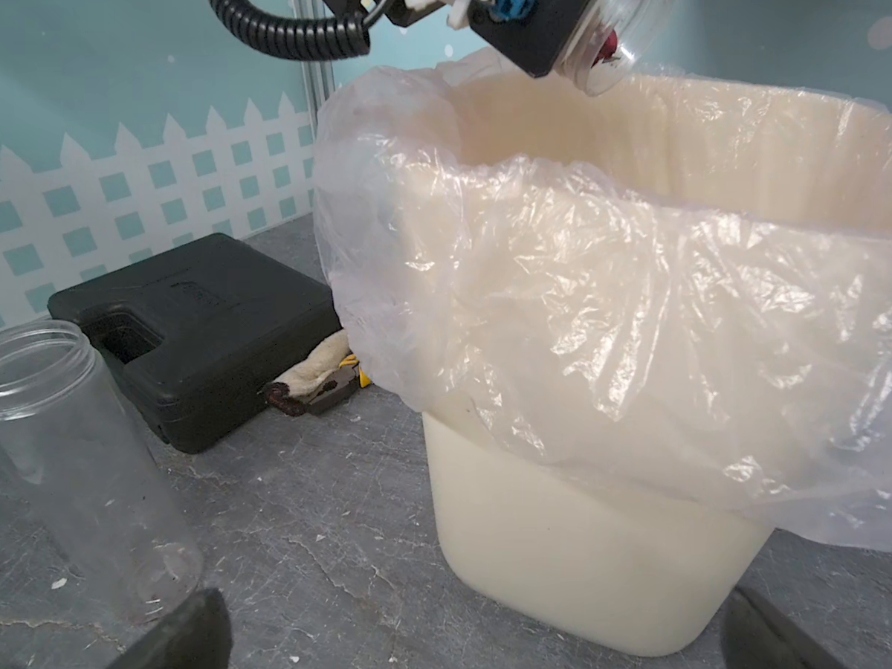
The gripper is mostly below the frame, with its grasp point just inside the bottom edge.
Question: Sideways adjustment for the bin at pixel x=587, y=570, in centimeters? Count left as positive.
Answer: -5.5

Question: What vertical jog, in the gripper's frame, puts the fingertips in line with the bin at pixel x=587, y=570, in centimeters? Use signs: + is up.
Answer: -12.4

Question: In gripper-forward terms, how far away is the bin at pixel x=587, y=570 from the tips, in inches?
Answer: 4.7

